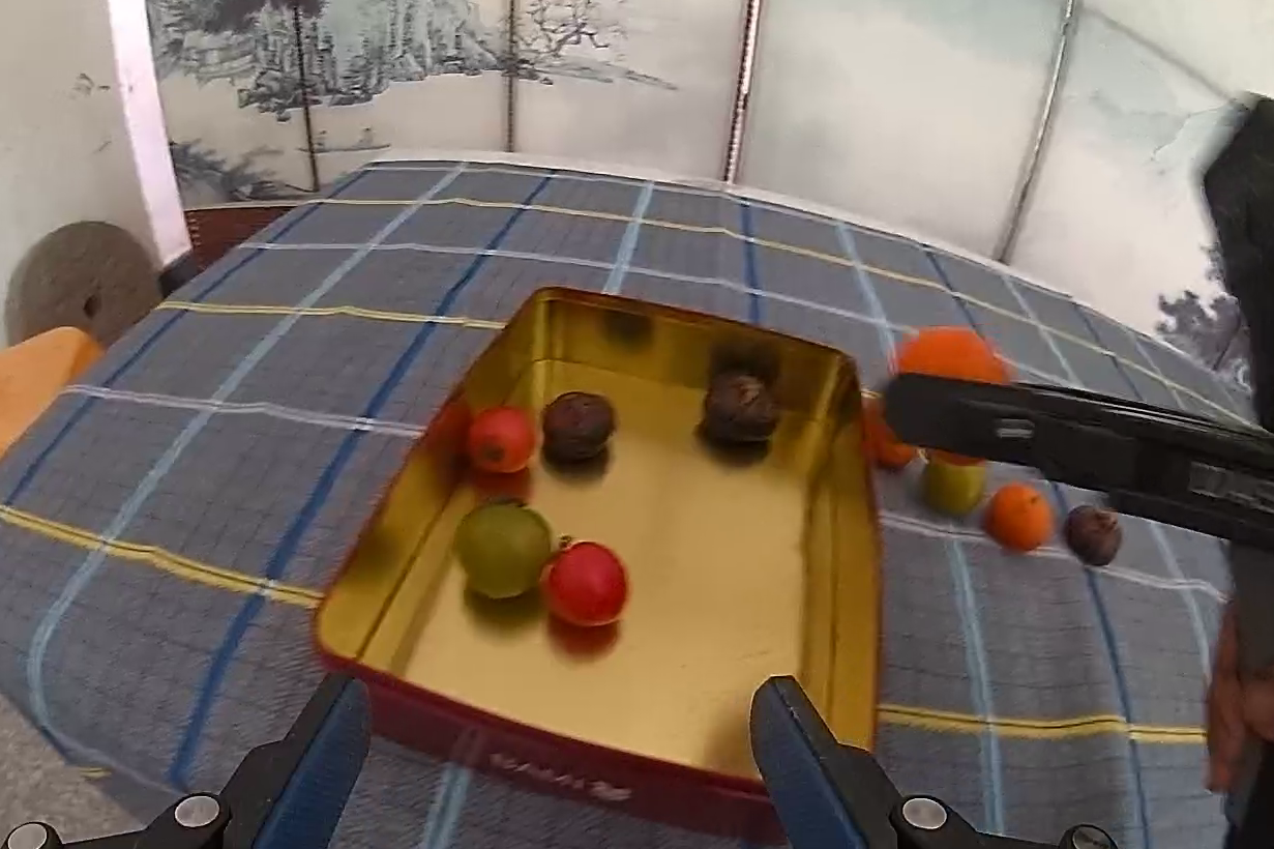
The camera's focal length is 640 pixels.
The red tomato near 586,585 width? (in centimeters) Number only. 3.1
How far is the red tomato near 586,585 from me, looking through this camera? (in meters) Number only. 0.224
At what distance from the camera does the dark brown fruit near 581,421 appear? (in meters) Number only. 0.290
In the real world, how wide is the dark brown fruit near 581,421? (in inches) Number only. 1.3
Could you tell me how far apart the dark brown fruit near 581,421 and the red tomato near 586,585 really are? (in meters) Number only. 0.095
